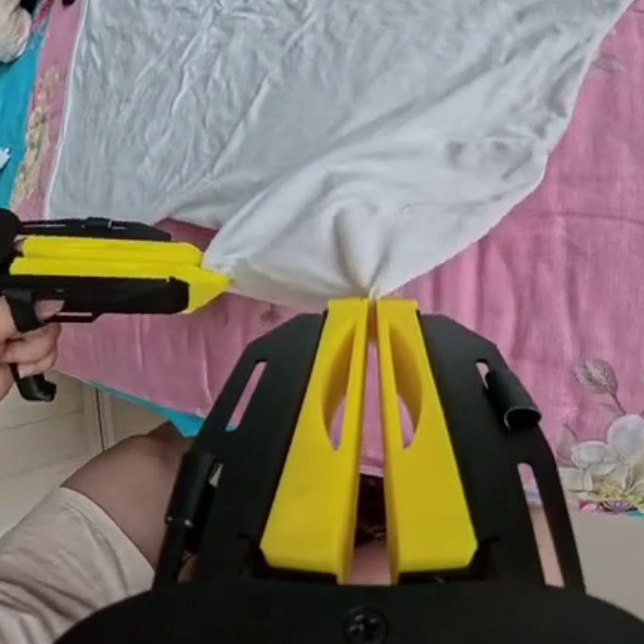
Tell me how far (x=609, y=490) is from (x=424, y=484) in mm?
292

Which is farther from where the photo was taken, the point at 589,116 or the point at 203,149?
the point at 203,149

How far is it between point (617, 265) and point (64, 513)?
0.669 m

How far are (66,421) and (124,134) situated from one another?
1478 mm

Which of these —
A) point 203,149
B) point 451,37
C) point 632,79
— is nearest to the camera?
point 632,79

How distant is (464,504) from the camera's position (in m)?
0.064

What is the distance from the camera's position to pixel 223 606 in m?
0.049

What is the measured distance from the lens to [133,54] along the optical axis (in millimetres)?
457

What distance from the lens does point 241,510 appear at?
0.067 meters

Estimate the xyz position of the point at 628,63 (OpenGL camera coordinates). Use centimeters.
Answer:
(20.5, 17.6, -20.0)

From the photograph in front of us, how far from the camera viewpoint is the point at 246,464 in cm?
7.5

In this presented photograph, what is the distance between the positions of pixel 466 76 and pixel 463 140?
0.055 meters

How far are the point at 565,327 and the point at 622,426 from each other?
8.2 centimetres

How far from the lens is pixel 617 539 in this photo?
73.2cm

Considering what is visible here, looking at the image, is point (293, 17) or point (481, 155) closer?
point (481, 155)

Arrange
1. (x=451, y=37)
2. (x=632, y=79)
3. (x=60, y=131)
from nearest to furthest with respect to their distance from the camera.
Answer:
(x=632, y=79), (x=451, y=37), (x=60, y=131)

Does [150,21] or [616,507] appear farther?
[150,21]

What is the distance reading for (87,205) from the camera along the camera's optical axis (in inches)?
19.85

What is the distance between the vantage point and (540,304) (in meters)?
0.259

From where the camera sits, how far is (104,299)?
0.208 meters

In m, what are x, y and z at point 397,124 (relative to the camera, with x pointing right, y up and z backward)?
(0.056, 0.152, -0.294)

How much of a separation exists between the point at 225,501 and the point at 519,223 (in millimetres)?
265

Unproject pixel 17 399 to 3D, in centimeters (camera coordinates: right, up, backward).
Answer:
(-114.2, -29.4, -132.4)
